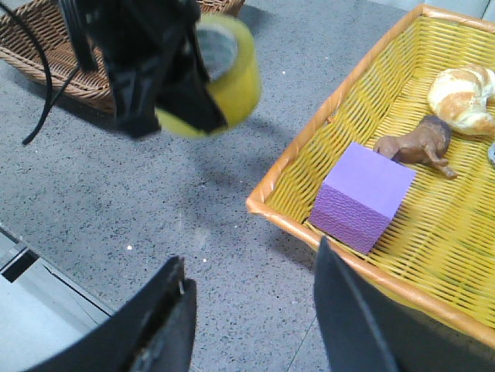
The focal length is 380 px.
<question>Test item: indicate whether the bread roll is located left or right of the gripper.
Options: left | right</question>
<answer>right</answer>
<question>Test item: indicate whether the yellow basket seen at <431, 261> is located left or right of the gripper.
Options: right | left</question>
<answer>right</answer>
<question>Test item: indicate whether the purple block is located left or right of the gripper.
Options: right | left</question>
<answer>right</answer>
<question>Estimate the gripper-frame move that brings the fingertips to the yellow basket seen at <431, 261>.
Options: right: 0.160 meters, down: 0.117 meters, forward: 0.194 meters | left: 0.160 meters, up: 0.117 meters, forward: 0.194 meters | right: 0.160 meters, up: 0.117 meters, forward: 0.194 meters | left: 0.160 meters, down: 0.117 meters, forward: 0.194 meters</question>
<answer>right: 0.160 meters, down: 0.117 meters, forward: 0.194 meters</answer>
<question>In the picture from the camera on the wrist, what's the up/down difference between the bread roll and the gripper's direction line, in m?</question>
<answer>Up: 0.010 meters</answer>
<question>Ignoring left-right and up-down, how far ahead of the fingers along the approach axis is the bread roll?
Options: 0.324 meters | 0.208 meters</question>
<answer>0.324 meters</answer>
